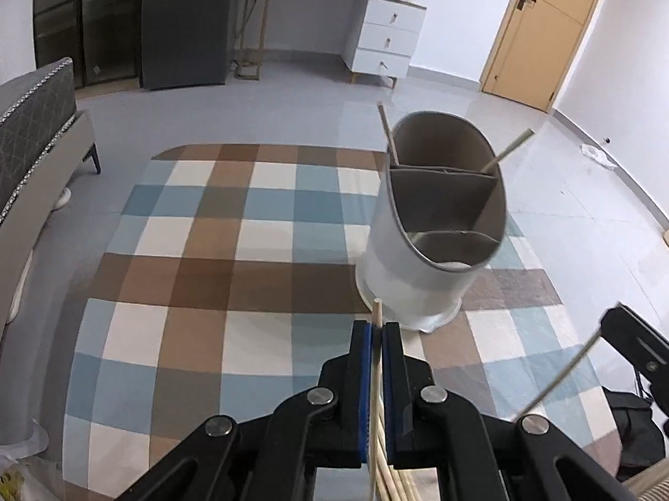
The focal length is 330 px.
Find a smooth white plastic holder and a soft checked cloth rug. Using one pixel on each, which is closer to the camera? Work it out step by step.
Smooth white plastic holder: at (412, 279), depth ≈ 25.3 cm
Soft checked cloth rug: at (206, 274), depth ≈ 30.1 cm
Compare the depths: 25.3 < 30.1
Closer to the camera: smooth white plastic holder
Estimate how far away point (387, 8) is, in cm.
134.8
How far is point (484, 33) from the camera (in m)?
1.955
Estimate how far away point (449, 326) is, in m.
0.329
